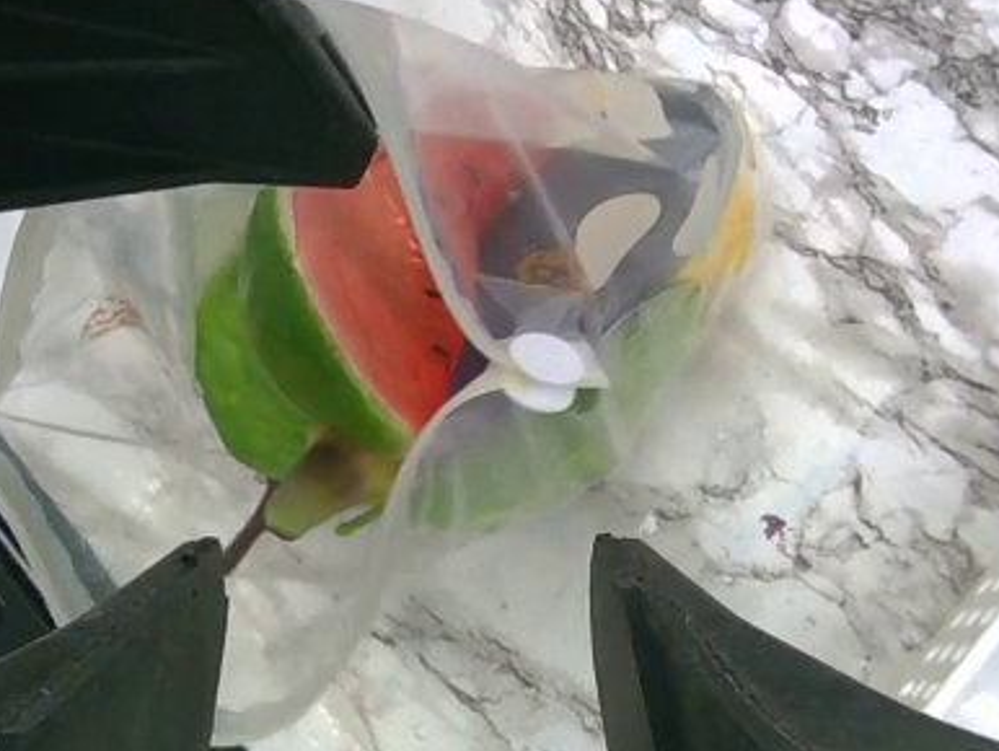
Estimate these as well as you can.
- can u tell if the small round white slider is left or right of gripper
- right
- Tell me the along-axis distance from the gripper's tips to the small round white slider. A rough figure will do.
- 6 cm
